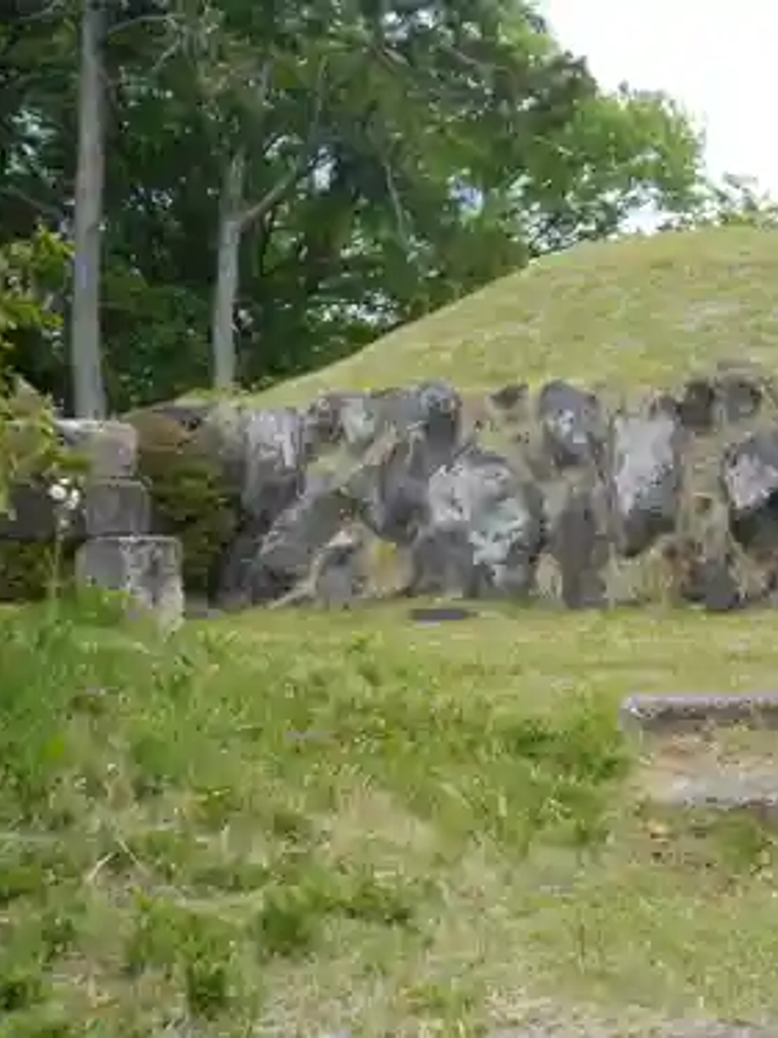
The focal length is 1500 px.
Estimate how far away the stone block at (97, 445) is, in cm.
684.0
